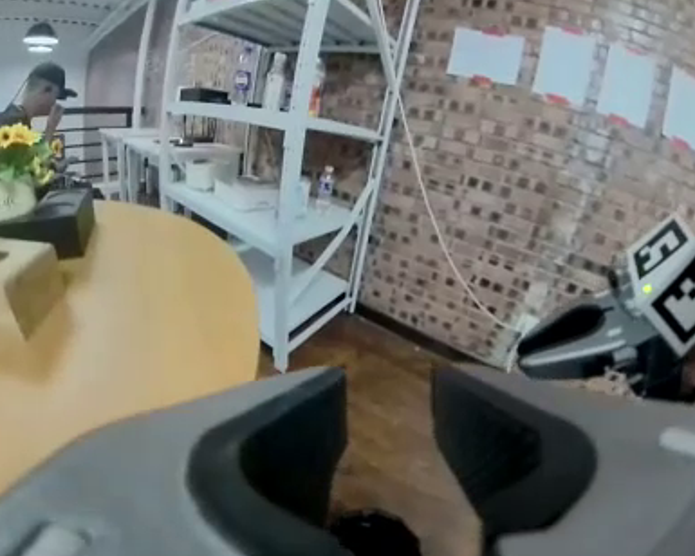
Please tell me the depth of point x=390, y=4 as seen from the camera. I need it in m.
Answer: ~0.852 m.
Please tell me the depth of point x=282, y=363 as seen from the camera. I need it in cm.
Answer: ~114.7 cm.
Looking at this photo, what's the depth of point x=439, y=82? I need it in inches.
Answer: ~36.1 in.
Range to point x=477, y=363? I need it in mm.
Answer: ~1295 mm.
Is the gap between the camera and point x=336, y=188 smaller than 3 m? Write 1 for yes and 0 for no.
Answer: 1
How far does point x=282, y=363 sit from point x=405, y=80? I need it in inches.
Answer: ~53.0 in.
